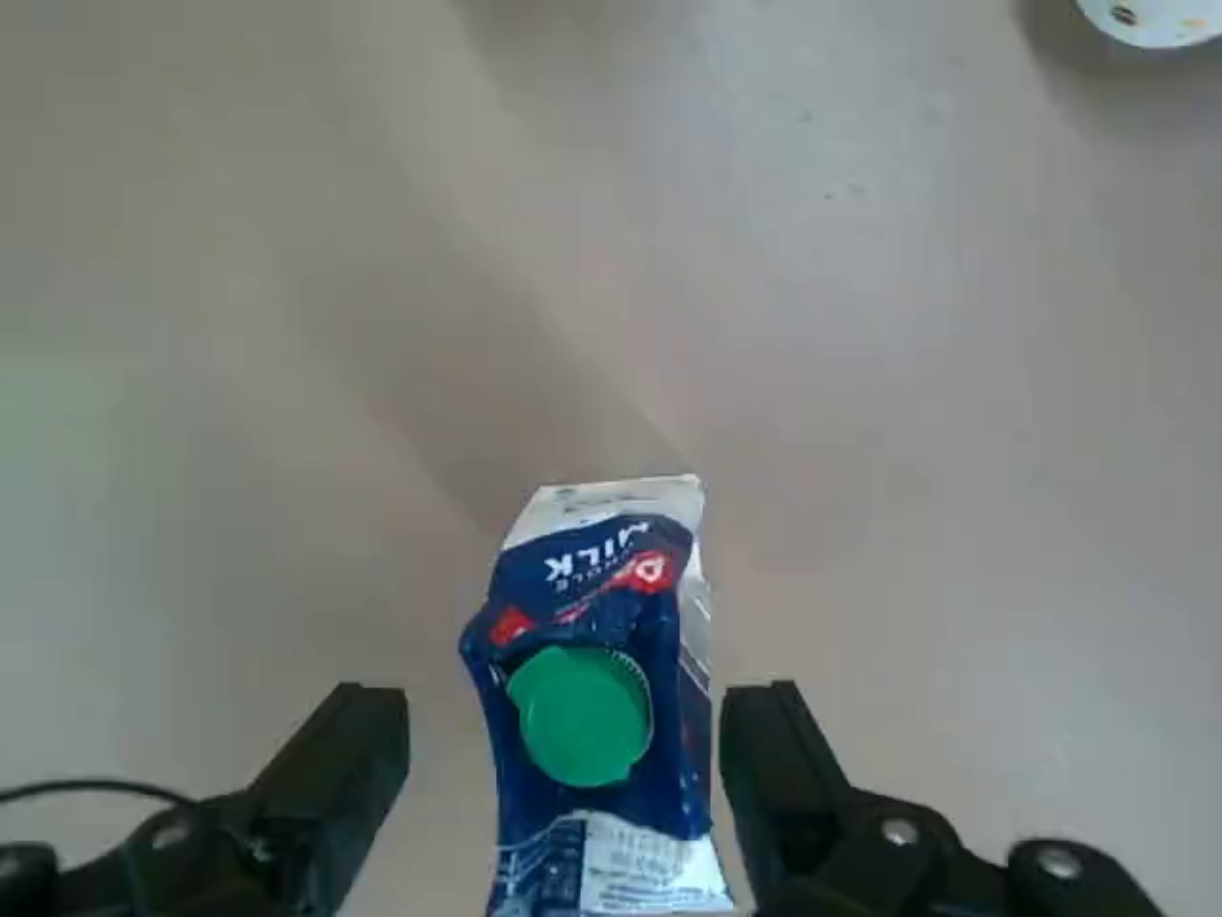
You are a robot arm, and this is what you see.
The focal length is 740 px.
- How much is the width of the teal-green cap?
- 3.1cm
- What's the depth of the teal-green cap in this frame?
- 17.7cm
